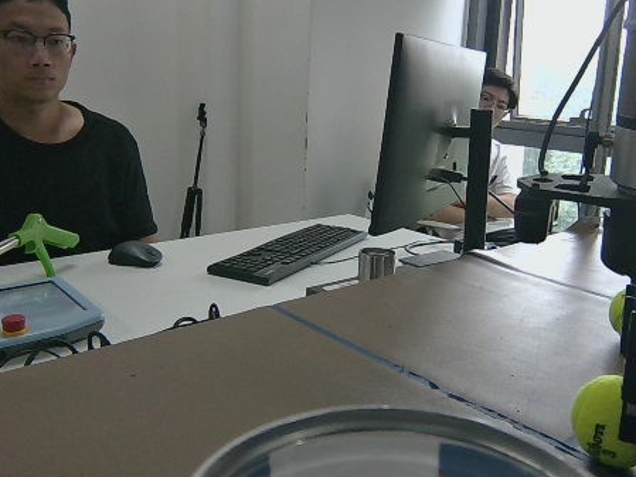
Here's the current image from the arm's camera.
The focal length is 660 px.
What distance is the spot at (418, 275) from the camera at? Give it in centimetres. 96.8
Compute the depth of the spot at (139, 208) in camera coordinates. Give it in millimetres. 1491
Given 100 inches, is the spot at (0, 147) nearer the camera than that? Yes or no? yes
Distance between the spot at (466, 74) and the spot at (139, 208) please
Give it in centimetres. 76.8
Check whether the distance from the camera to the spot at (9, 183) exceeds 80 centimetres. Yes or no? yes
